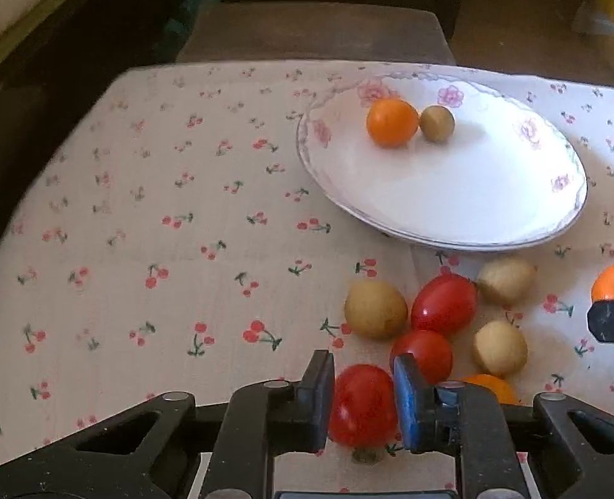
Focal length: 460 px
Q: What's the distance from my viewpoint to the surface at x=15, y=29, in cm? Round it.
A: 31 centimetres
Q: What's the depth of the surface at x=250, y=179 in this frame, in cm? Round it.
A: 30 centimetres
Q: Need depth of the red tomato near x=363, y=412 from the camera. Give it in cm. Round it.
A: 17 centimetres
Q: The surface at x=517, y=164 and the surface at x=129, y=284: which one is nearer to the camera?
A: The surface at x=129, y=284
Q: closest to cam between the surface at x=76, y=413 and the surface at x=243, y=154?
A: The surface at x=76, y=413
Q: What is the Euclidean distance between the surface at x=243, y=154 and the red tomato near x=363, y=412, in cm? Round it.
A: 21 centimetres
